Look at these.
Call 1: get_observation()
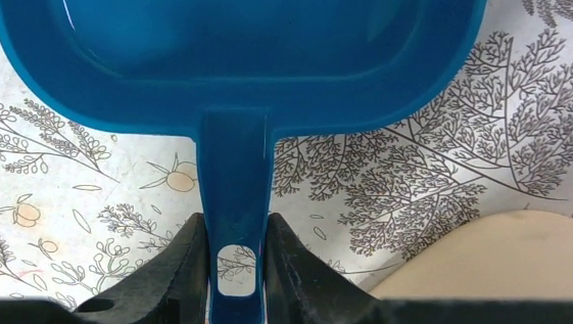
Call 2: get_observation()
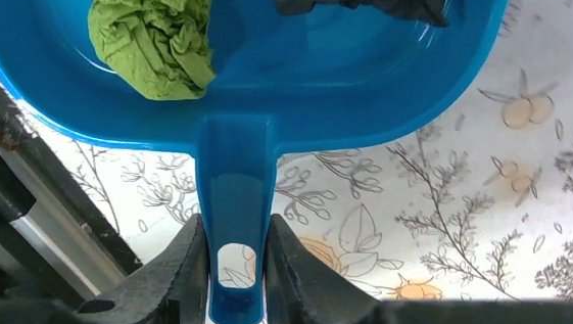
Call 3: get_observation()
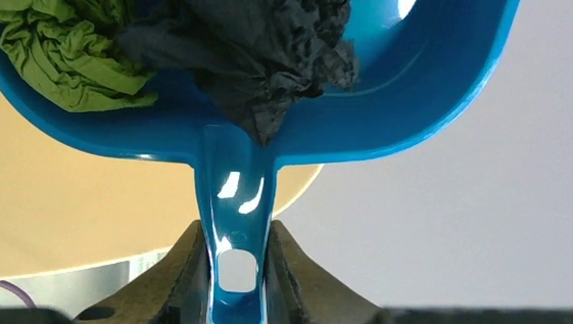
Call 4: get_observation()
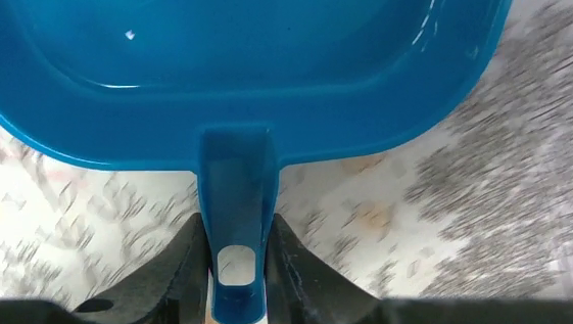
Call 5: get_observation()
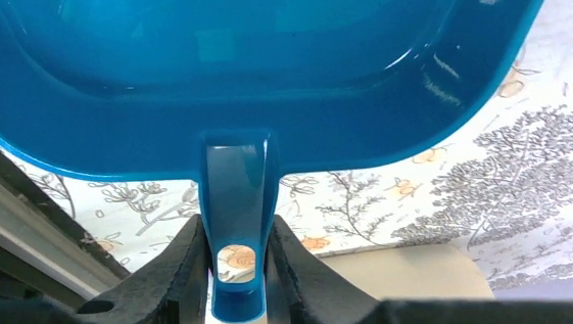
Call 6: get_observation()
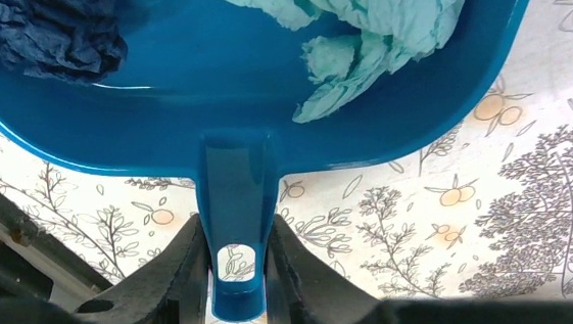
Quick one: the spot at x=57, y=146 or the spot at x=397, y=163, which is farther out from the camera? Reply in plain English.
The spot at x=397, y=163 is farther.

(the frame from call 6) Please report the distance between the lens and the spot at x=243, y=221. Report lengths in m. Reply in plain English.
It's 0.116 m away.

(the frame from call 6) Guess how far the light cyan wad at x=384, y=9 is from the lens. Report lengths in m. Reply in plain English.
Roughly 0.090 m.

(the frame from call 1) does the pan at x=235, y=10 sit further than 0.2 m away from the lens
no

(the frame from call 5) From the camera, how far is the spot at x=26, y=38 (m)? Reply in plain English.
About 0.100 m.

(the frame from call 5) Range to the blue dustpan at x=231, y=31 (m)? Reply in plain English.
Maybe 0.111 m.

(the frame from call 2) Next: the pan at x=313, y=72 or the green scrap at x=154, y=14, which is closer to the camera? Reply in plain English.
Should be the green scrap.

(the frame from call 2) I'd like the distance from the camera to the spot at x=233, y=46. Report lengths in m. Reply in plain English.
I'd estimate 0.123 m.

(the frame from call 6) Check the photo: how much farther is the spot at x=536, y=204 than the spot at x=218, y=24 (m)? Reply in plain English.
I'd say 0.098 m.

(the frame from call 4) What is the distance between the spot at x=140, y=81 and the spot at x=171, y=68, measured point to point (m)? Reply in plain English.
Around 0.009 m.

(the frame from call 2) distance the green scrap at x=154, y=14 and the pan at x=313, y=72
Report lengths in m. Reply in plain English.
That's roughly 0.048 m.

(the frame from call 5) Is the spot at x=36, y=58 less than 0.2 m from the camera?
yes

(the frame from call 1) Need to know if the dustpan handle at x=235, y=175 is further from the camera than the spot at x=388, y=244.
no

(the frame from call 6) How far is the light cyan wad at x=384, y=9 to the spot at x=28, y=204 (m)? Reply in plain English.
They're about 0.144 m apart.

